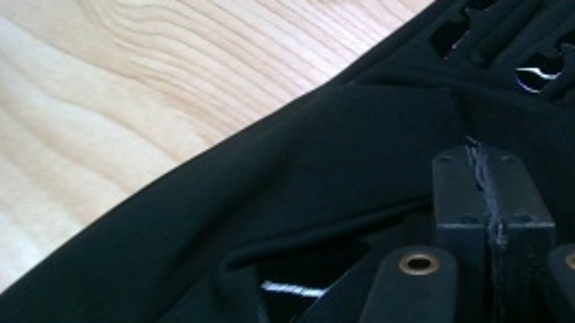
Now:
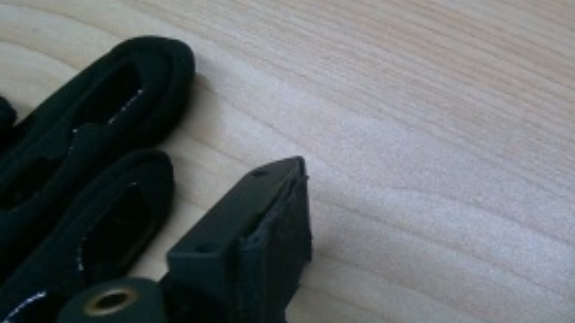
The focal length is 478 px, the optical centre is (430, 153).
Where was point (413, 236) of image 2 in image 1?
out of view
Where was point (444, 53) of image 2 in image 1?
out of view
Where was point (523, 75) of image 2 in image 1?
out of view
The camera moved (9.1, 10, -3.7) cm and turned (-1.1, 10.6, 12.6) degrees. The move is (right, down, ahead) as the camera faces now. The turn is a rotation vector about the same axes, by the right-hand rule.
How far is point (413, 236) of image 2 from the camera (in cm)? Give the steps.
Same point in image 1: out of view, so can't triangulate
Depth by eye ≈ 10.8 cm
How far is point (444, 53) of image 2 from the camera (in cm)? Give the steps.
Same point in image 1: out of view, so can't triangulate
Depth by eye ≈ 13.5 cm
